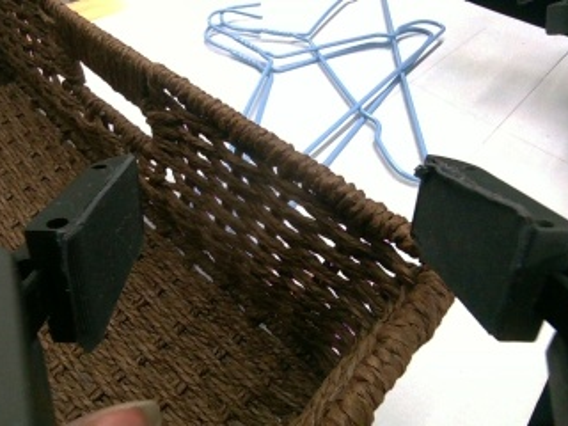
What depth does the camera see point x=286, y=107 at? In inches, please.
13.8 inches.

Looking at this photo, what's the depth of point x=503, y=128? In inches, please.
The depth is 14.6 inches.

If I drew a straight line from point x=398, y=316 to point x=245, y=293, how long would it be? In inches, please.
It comes to 4.9 inches.

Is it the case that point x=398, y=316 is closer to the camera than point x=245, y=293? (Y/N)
Y.

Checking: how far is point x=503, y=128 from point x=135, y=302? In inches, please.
I'd say 13.8 inches.

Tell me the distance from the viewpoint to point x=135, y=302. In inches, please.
8.3 inches, roughly.

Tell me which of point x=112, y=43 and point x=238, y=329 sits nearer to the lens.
Point x=112, y=43 sits closer.

